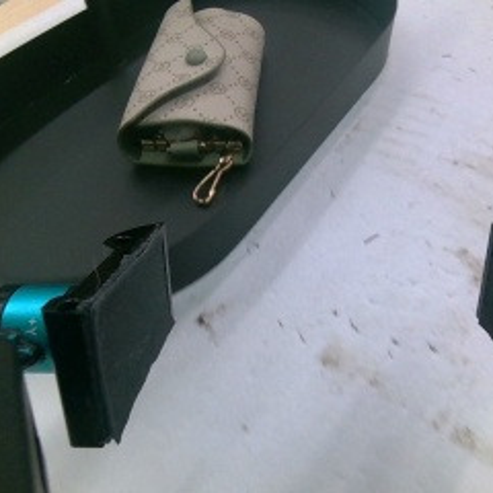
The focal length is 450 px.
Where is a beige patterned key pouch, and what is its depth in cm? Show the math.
Location: (190, 111)
Edges: (141, 76), (251, 120)
Apparent size = sqrt((251 - 141)^2 + (120 - 76)^2) = 118 px
Physical size: about 5.8 cm
Distance from the camera = focal length * physical size / apparent size = 450 * 5.8 / 118 = 22.1 cm
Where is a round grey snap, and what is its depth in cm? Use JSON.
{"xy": [196, 56], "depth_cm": 21.3}
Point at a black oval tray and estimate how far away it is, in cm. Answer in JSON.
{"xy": [17, 187], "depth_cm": 21.1}
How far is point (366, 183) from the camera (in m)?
0.222
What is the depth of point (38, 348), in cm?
7.6
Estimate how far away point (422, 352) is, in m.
0.169
